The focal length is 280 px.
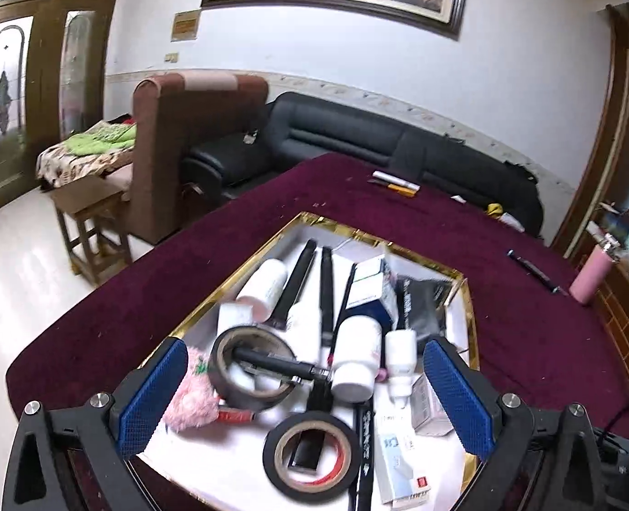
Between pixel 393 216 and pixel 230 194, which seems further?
pixel 230 194

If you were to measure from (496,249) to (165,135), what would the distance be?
4.236 ft

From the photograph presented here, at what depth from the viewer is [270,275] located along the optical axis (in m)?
0.249

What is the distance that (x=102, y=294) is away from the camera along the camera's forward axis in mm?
208

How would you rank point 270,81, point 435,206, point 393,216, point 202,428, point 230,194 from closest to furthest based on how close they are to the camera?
point 202,428, point 393,216, point 435,206, point 230,194, point 270,81

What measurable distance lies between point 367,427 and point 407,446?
0.122ft

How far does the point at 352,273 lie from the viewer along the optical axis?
0.282 m

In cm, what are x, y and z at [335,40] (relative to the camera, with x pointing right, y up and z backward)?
(14.8, 134.8, -137.1)

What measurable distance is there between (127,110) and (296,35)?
1.816m

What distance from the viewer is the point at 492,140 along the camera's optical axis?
138.5 cm

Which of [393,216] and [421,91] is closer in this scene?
[393,216]

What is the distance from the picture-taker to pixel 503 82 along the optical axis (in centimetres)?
116.3

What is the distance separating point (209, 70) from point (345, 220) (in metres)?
2.014

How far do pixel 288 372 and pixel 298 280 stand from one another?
12.8cm

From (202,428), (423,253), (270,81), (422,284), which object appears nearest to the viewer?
(202,428)

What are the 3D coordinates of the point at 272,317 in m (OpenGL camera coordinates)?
(-0.037, -0.054, -0.237)

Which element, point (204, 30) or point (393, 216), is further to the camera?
point (204, 30)

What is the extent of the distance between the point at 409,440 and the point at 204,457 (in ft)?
0.473

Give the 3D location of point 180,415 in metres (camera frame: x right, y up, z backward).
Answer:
(-0.079, -0.095, -0.133)

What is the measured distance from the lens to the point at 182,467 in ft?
0.400

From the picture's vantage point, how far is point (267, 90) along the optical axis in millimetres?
1623

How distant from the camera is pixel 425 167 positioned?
1399 millimetres

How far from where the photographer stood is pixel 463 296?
0.929ft
